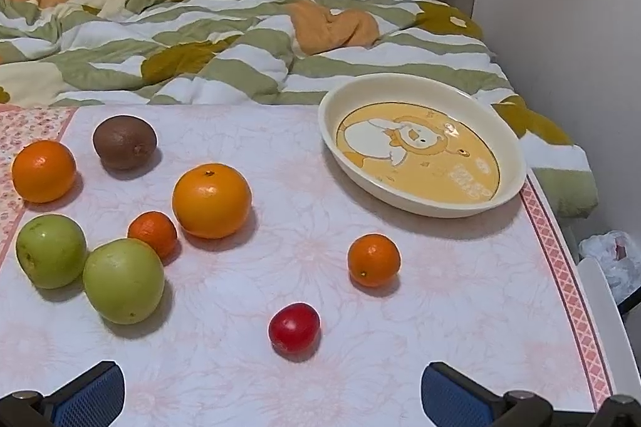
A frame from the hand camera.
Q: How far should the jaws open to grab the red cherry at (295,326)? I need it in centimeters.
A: 3.3cm.
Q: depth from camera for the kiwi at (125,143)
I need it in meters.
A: 0.375m.
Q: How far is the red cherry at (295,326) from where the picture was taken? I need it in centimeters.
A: 28.7cm.
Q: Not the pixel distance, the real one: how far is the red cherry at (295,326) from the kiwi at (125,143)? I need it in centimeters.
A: 21.5cm.
